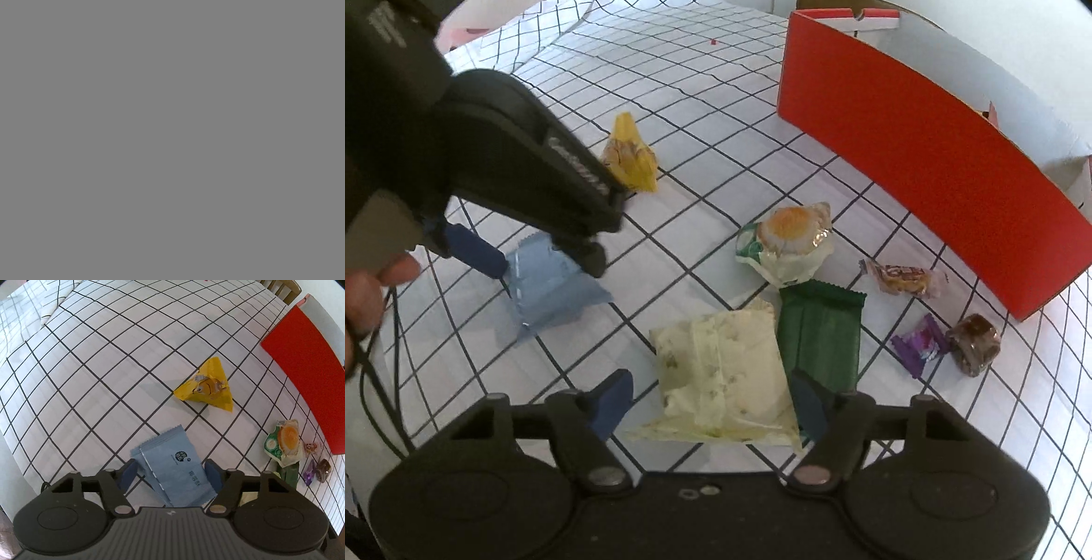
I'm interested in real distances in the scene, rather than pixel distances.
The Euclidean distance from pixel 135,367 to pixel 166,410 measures 6.5 cm.
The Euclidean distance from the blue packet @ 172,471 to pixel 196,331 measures 19.0 cm.
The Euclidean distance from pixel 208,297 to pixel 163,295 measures 8.3 cm.
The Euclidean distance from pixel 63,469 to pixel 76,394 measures 8.9 cm.
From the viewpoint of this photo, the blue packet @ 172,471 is 13.7 cm away.
